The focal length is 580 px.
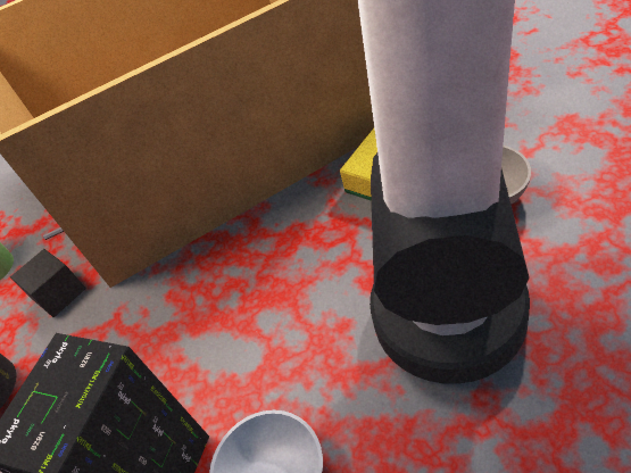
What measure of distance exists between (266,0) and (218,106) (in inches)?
13.86

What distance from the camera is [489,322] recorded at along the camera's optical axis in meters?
0.50

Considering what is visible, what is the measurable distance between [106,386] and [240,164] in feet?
1.09

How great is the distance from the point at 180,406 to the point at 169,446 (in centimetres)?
3.1

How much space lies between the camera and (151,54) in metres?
0.83

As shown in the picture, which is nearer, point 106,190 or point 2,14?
point 106,190

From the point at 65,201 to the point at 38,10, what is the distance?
12.09 inches

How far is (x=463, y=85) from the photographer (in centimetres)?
30.7

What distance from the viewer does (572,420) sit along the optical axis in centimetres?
46.9

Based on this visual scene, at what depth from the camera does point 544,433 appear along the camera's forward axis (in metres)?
0.47

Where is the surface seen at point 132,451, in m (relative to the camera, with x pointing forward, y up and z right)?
(0.423, -0.155, -0.132)

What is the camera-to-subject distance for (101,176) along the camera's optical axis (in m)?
0.58

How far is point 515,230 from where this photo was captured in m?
0.40

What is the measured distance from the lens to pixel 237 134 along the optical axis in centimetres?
63.4

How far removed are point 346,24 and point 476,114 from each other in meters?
0.34

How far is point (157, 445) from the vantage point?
45.1 cm

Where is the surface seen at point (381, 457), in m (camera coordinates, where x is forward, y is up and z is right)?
(0.483, -0.184, 0.055)

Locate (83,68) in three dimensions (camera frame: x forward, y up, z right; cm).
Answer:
(79.7, 23.1, -31.9)

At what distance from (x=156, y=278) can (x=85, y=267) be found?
101mm
